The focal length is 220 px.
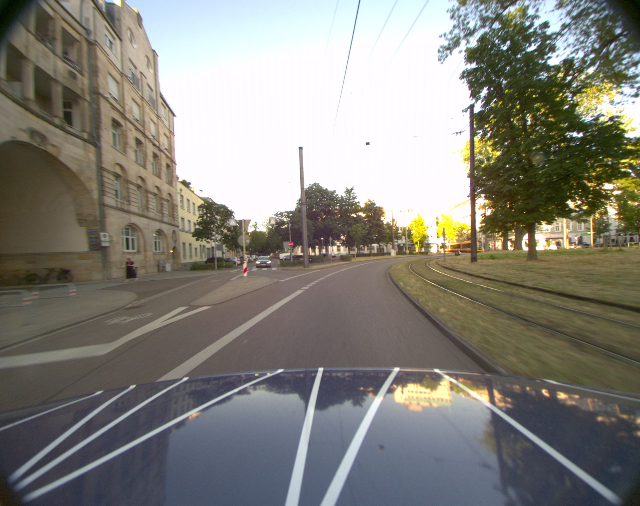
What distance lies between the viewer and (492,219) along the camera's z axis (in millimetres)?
13473

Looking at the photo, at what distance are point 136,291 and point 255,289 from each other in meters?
6.85

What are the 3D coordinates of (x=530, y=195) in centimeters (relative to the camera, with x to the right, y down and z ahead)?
(1187, -342, 1277)

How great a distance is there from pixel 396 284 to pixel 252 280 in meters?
8.08

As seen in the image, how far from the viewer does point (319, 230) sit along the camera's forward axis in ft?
121

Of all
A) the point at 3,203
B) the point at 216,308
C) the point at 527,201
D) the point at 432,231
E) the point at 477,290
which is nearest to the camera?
the point at 216,308

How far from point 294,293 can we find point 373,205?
134 feet

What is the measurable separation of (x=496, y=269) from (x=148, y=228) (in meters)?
28.1

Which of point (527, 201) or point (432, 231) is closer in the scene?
point (527, 201)

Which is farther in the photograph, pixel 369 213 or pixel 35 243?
pixel 369 213

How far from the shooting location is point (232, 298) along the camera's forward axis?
26.0ft

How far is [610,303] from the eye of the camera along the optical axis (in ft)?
16.9

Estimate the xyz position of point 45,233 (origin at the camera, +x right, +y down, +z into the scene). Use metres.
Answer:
(-18.82, -1.48, 15.33)

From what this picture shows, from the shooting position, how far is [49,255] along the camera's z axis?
50.4 feet

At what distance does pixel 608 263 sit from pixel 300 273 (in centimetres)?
1661

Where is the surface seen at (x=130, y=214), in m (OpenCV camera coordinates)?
(-16.21, -3.51, 19.08)

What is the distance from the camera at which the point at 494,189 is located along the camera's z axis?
1406cm

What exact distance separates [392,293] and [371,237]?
3666 cm

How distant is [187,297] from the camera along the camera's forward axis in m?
9.19

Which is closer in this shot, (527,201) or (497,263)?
(527,201)

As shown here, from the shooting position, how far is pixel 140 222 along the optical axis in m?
20.6

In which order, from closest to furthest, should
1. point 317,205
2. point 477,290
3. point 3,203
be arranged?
point 477,290, point 3,203, point 317,205

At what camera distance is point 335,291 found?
29.7 ft
